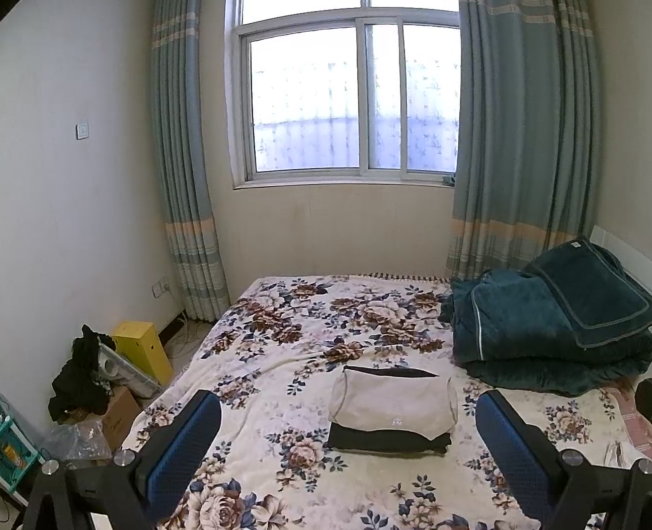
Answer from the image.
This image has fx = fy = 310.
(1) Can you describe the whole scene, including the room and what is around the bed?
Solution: A bed with a floral cover stands below a bright window with grey-blue curtains on both sides. A beige and dark folded item lies in the middle of the bed, and thick dark green bedding is piled on the right. On the floor to the left are a yellow box, a cardboard box, some black fabric and a clear plastic bag.
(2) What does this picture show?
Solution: It shows a bedroom with a flower-patterned bed by a window, with folded fabric items lying on the bed and gripper arms at the bottom of the view.
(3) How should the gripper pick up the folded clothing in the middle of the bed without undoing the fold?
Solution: Slide the jaws in from opposite sides, squeeze gently through all the layers, and lift slowly while keeping it level.
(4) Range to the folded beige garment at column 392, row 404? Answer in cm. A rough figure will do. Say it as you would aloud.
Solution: seventy centimetres
